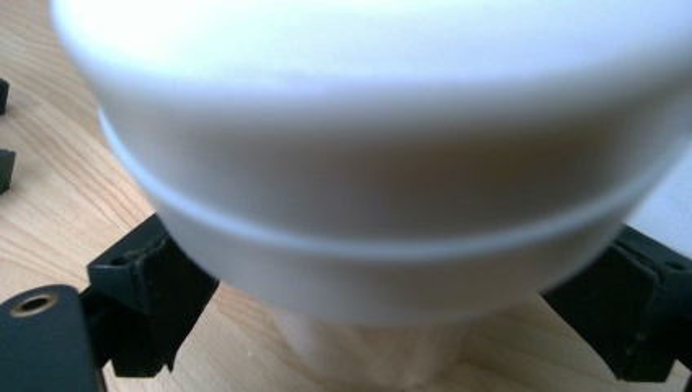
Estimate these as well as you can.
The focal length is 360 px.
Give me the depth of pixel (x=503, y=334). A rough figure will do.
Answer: 12 centimetres
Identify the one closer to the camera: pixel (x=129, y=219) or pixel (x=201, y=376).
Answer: pixel (x=201, y=376)
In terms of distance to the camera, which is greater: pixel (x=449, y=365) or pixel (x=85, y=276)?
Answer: pixel (x=85, y=276)
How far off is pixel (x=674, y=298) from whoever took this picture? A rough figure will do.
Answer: 6 centimetres
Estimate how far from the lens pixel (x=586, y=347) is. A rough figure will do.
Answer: 12 centimetres
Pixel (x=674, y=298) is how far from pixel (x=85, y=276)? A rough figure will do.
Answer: 19 centimetres
